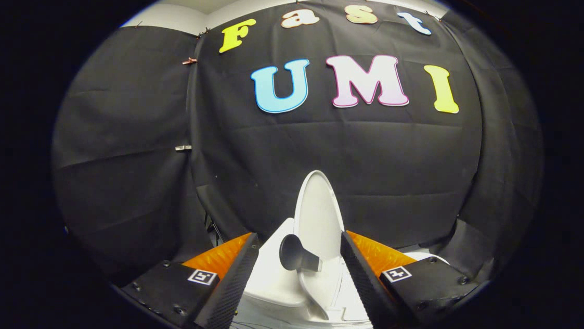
Find the distance between the black cloth wall @ (379, 171) and the camera. [m]
=> 0.702 meters
Which lies at the greater depth: pixel (273, 195) or pixel (362, 191)?
=> Pixel (273, 195)
How far is pixel (191, 88) from me, looking through this camera in m?
=> 0.890 meters
The black cloth wall @ (379, 171) to pixel (429, 219), how far in m?
=> 0.480 meters
Depth of pixel (306, 120) from the viewer in m?
=> 0.750 meters
